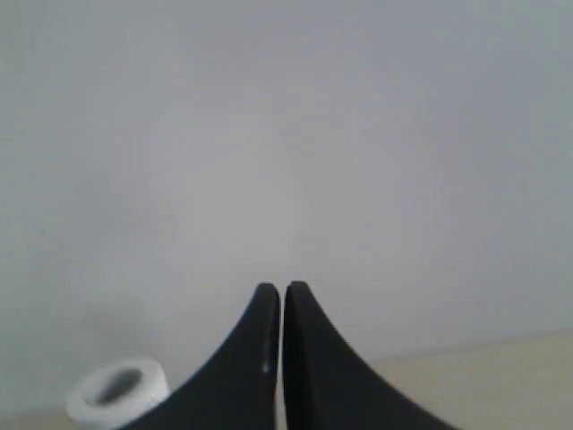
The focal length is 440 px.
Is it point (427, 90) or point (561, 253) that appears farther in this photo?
point (561, 253)

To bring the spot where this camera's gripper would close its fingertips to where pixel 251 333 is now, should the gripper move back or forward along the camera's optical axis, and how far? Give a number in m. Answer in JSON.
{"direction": "back", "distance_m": 0.032}

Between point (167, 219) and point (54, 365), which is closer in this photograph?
point (167, 219)

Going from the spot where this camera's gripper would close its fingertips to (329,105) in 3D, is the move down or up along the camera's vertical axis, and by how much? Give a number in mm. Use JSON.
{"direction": "up", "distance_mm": 153}

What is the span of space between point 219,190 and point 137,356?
31.8 centimetres

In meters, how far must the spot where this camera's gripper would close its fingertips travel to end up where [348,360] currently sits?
0.043

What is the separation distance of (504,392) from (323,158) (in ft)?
1.322

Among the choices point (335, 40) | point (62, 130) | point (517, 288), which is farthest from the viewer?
point (517, 288)

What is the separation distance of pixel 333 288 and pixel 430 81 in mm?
325

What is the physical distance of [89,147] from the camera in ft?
1.999

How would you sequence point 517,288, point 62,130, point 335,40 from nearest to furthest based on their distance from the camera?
point 335,40
point 62,130
point 517,288

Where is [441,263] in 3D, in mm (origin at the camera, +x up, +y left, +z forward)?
(-99, -232, 656)

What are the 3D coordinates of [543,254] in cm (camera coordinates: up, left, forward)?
(-8.4, -37.5, 64.8)

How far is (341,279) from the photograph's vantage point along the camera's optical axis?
66.5 cm

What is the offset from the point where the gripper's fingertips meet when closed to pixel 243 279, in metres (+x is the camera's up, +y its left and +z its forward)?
(-0.094, 0.061, 0.546)

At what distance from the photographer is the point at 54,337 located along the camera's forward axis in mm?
703

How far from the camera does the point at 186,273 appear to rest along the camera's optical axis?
0.664m

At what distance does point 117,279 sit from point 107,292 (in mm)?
28

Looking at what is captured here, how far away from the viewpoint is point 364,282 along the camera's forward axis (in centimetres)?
66.6

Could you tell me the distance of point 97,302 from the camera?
2.238ft

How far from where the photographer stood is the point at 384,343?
2.298 feet

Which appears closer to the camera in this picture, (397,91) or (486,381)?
(397,91)

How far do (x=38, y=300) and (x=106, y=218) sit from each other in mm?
183

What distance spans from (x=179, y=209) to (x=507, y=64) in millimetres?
475

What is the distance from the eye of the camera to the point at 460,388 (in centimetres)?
63.3

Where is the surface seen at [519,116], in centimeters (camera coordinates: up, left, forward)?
(10.5, -30.9, 58.5)

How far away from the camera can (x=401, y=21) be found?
0.550 m
